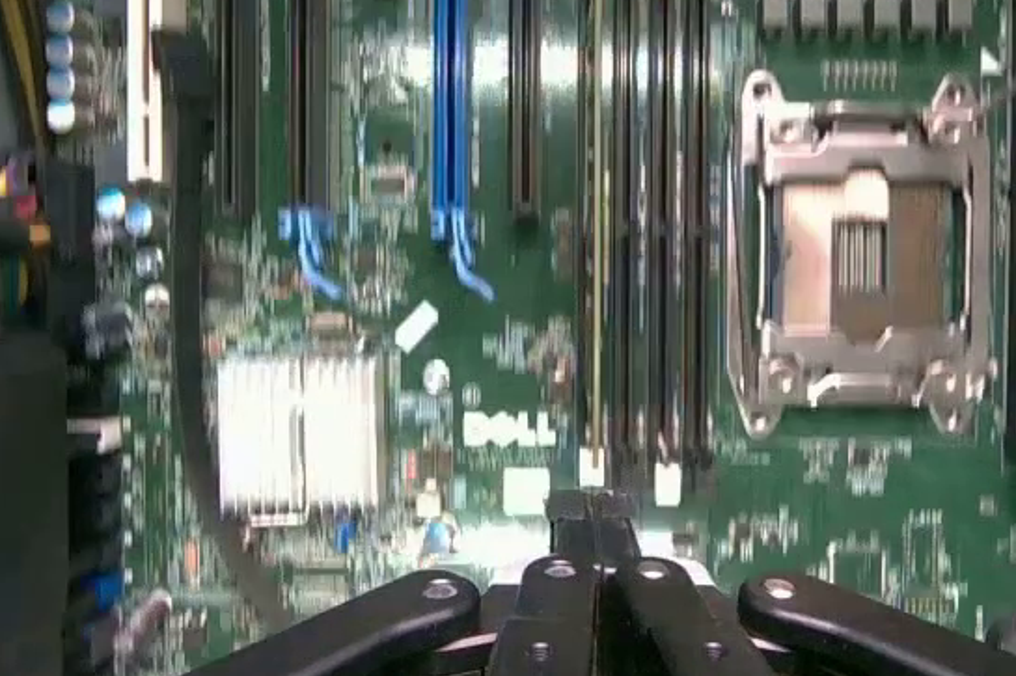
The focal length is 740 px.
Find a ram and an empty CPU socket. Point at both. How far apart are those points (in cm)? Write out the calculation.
Ram: at (595, 190), depth ≈ 20.9 cm
Empty CPU socket: at (864, 257), depth ≈ 21.0 cm
Offset across the image ≈ 7.9 cm
Depth offset = 21.0 - 20.9 = 0.1 cm
Total distance = sqrt(offset across the image^2 + depth offset^2) = sqrt(7.9^2 + 0.1^2) = 7.9 cm
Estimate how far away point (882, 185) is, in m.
0.21
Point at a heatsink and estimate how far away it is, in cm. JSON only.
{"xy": [295, 431], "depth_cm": 20.2}
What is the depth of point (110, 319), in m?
0.20
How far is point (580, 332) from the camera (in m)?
0.21
